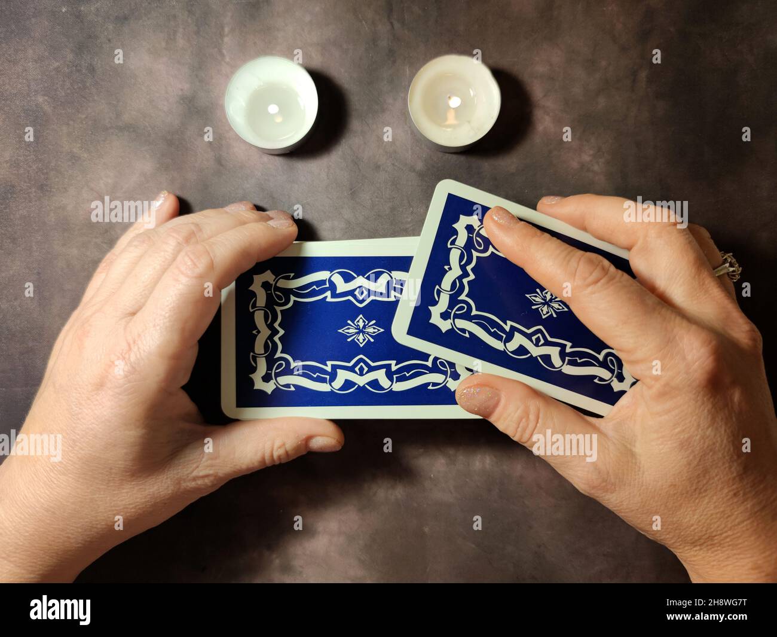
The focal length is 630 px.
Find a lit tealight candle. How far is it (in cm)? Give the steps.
Location: (272, 103)
Opposite edges: (251, 60), (293, 149)
Size in the image = √((293 - 251)² + (149 - 60)²) = 98 px
Real size ≈ 4.0 cm
Depth = focal length · real size / size in the image = 630 · 4.0 / 98 = 25.7 cm
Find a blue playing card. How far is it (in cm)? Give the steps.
Location: (329, 340)
Opposite edges: (225, 307), (469, 372)
Size in the image = √((469 - 225)² + (372 - 307)²) = 253 px
Real size ≈ 9.5 cm
Depth = focal length · real size / size in the image = 630 · 9.5 / 253 = 23.7 cm
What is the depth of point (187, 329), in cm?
21.0
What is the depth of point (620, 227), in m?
0.234
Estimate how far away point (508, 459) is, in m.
0.258
